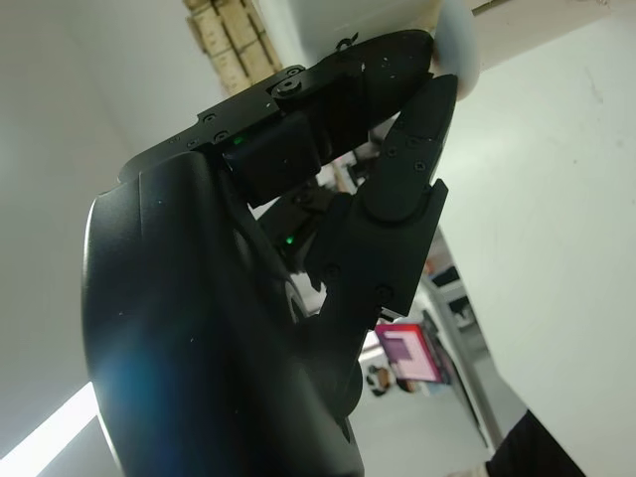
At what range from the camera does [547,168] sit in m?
0.255

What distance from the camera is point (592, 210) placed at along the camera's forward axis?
0.228 metres

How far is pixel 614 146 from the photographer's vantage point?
18.9 centimetres

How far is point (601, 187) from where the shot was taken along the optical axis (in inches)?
8.34

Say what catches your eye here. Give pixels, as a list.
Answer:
- lever (455,60)

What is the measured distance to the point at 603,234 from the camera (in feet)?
0.751

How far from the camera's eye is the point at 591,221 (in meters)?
0.235

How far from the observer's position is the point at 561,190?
25.1cm
